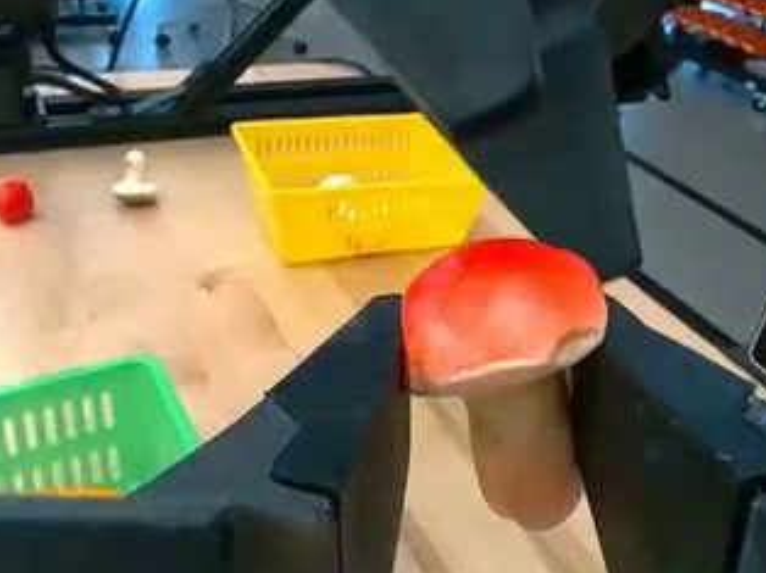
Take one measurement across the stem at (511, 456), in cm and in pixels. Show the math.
Physical size ≈ 1.2 cm
Edge pixels: (474, 462), (571, 448)
Size in the image = √((571 - 474)² + (462 - 448)²) = 98 px
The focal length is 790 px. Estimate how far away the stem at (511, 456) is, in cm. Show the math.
Distance = focal length × physical size / size in the image = 790 × 1.2 / 98 = 9.7 cm
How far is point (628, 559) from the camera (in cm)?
8.5
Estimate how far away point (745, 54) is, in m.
3.77
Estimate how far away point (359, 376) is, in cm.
8.0
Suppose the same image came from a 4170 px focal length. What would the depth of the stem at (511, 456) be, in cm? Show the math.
Distance = focal length × physical size / size in the image = 4170 × 1.2 / 98 = 51.1 cm
